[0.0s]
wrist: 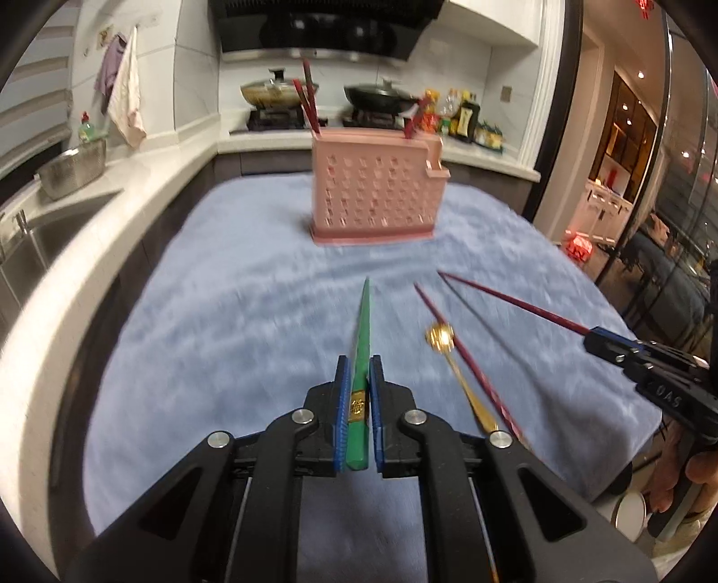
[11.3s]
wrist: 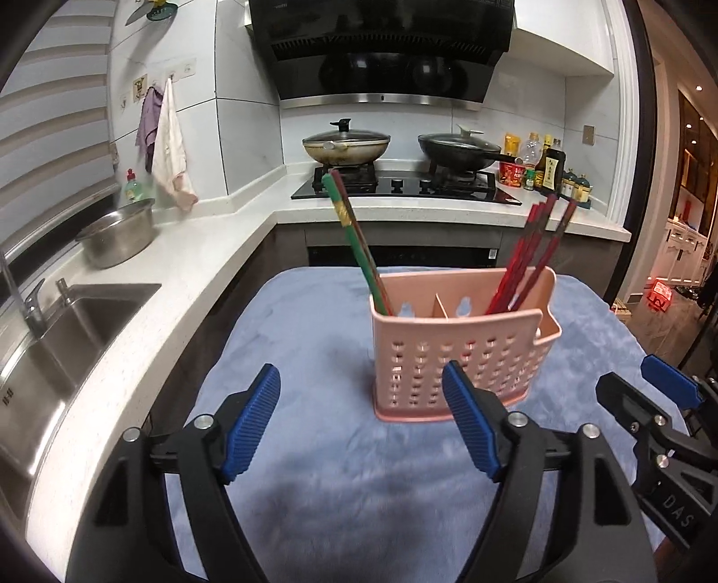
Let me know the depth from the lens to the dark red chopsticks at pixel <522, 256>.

218 mm

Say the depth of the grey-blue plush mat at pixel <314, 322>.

412 mm

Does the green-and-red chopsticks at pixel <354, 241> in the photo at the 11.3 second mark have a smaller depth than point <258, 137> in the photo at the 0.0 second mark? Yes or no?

yes

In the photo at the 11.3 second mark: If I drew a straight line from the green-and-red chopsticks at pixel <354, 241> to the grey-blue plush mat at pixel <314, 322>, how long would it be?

241 mm

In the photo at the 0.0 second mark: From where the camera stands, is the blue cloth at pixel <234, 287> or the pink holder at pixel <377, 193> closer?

the blue cloth

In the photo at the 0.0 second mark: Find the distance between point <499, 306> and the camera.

298 mm

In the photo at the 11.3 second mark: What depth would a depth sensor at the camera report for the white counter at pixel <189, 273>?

449 mm

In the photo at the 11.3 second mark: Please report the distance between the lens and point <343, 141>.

792 mm

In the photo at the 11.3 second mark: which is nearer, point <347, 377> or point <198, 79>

point <347, 377>

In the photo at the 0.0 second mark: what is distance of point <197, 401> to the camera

173 mm

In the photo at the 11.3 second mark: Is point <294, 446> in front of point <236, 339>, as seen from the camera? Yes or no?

yes

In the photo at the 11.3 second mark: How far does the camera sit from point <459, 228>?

744 mm

